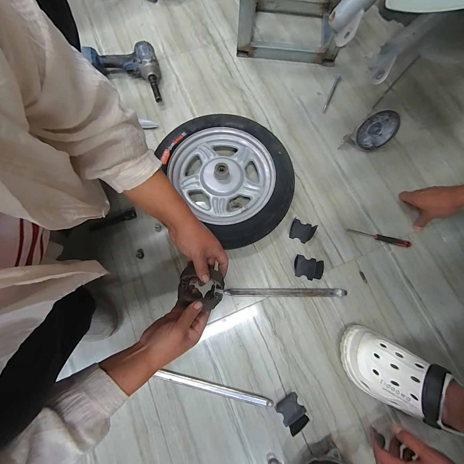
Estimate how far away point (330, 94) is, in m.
0.703
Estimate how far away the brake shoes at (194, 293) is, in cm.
42.8
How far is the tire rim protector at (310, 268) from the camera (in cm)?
56.5
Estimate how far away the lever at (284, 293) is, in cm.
55.0
